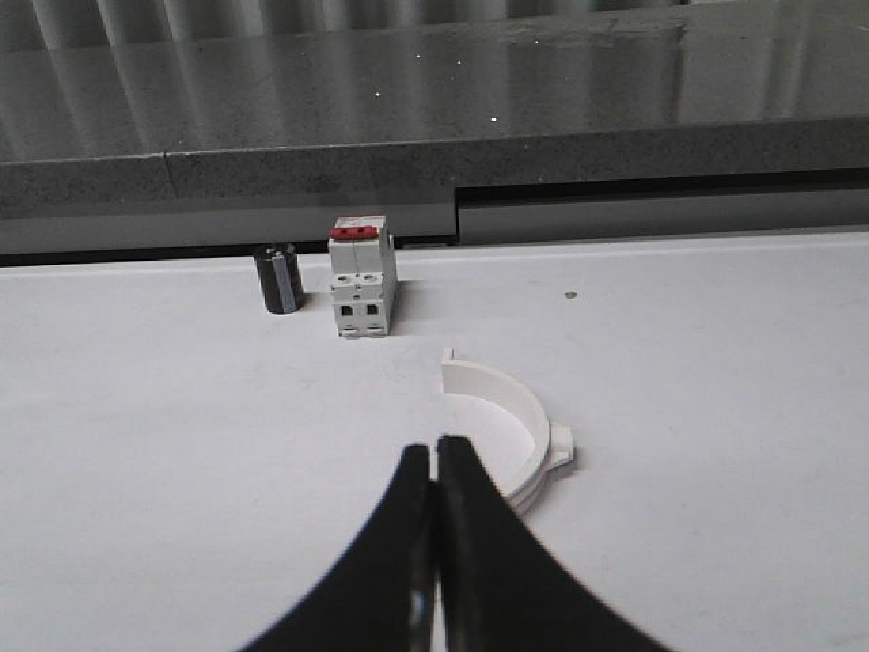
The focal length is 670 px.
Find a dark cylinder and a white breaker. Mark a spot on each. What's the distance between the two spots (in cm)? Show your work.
Dark cylinder: at (276, 258), depth ≈ 48.2 cm
White breaker: at (363, 285), depth ≈ 44.7 cm
Offset across the image ≈ 6.9 cm
Depth offset = 48.2 − 44.7 = 3.5 cm
Straight-line distance = √(offset across the image² + depth offset²) = √(6.9² + 3.5²) = 7.7 cm
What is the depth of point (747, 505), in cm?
31.7
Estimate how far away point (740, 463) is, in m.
0.34
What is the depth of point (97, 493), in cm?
35.6
